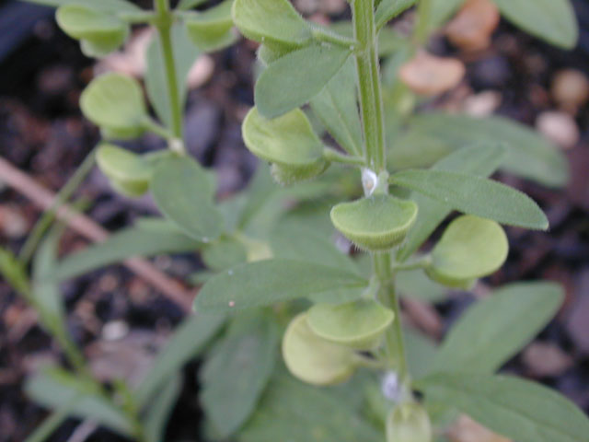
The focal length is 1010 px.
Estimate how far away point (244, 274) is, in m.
0.078
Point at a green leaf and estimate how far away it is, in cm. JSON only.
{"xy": [475, 131], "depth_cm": 12.3}
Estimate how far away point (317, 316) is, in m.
0.076
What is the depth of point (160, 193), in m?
0.091
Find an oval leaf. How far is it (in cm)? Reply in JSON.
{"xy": [272, 284], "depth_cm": 7.8}
